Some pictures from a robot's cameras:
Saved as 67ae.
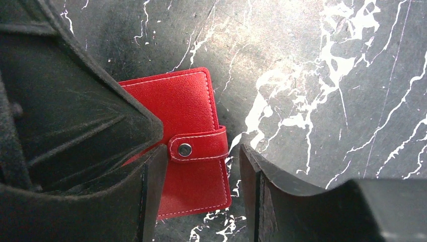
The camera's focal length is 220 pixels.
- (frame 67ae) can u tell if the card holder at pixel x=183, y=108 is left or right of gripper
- left
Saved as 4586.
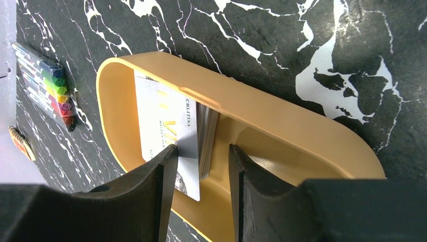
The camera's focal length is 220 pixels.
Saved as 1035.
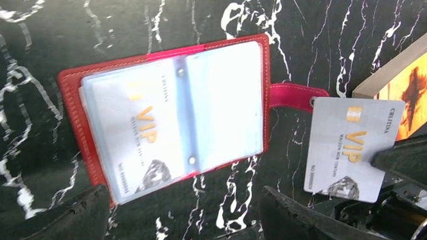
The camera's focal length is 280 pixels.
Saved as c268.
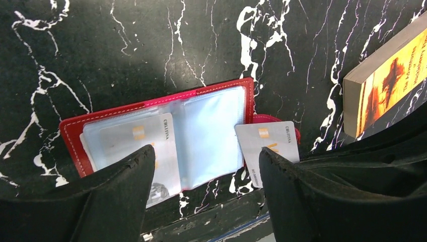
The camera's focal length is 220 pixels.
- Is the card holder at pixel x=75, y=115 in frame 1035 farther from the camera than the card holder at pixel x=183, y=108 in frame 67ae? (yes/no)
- yes
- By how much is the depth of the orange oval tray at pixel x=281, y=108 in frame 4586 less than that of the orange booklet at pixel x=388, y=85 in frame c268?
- 192 mm
